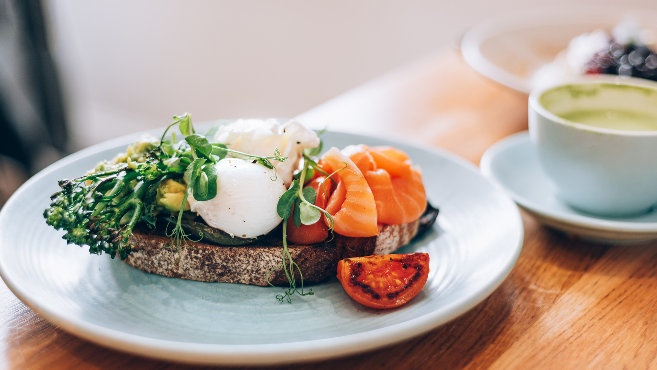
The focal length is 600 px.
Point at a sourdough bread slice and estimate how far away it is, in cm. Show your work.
Position in the image: (263, 253)
Endpoints: (129, 264), (432, 224)
Size in pixels = √((432 − 129)² + (264 − 224)²) = 306 px
Real size ≈ 15.1 cm
Distance = focal length × real size ÷ size in pixels = 600 × 15.1 ÷ 306 = 29.6 cm
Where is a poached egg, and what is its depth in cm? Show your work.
Position in the image: (270, 141)
Endpoints: (219, 130), (316, 146)
Size in pixels = √((316 − 219)² + (146 − 130)²) = 98 px
Real size ≈ 5.2 cm
Distance = focal length × real size ÷ size in pixels = 600 × 5.2 ÷ 98 = 31.8 cm
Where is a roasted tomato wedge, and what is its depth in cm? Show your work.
Position in the image: (384, 278)
Endpoints: (340, 282), (428, 274)
Size in pixels = √((428 − 340)² + (282 − 274)²) = 88 px
Real size ≈ 4.1 cm
Distance = focal length × real size ÷ size in pixels = 600 × 4.1 ÷ 88 = 28.0 cm
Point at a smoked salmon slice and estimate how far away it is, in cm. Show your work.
Position in the image: (353, 197)
Endpoints: (334, 147), (362, 235)
Size in pixels = √((362 − 334)² + (235 − 147)²) = 92 px
Real size ≈ 4.7 cm
Distance = focal length × real size ÷ size in pixels = 600 × 4.7 ÷ 92 = 30.7 cm
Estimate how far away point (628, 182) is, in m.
0.32
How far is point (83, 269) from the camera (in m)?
0.29
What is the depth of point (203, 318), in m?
0.27
